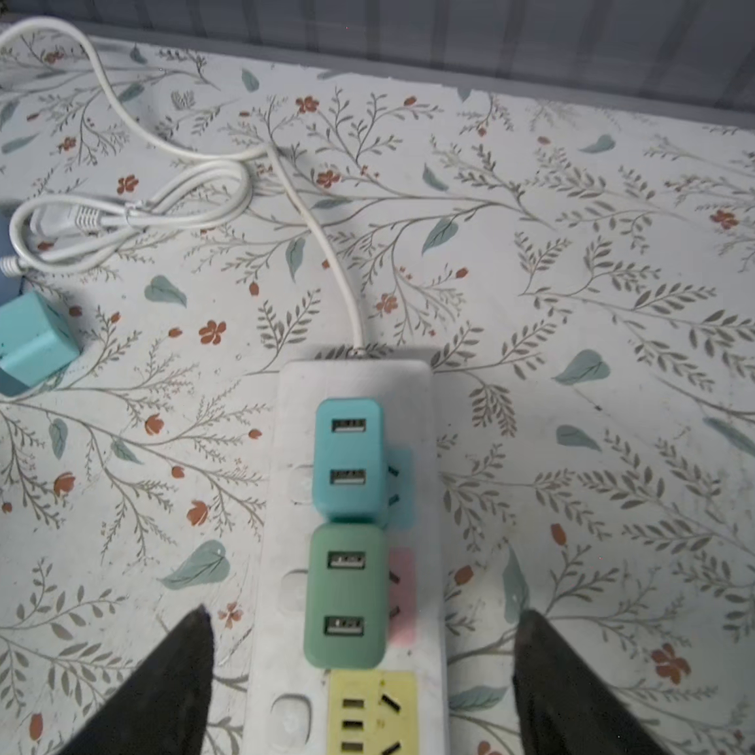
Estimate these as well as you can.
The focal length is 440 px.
Scanning the image column by column from right to left, which do you reach first, the white power strip or the teal socket block at pixel <19, 341>?
the white power strip

Suppose we store range-from-camera for the teal socket block at pixel <19, 341> and the blue square socket cube at pixel <351, 464>. Which gets the maximum of the two ranges, the teal socket block at pixel <19, 341> or the blue square socket cube at pixel <351, 464>?
the teal socket block

From the camera's viewpoint, on which side of the teal socket block at pixel <19, 341> is the blue square socket cube at pixel <351, 464> located: right or left?
right

Discarding the one that sits higher in the picture, which of the white power strip or the blue square socket cube at pixel <351, 464> is kept?
the white power strip

If something moved straight from the lens to each object at the same pace, which trip, to the blue square socket cube at pixel <351, 464> or the teal socket block at pixel <19, 341>, would be quicker?
the blue square socket cube

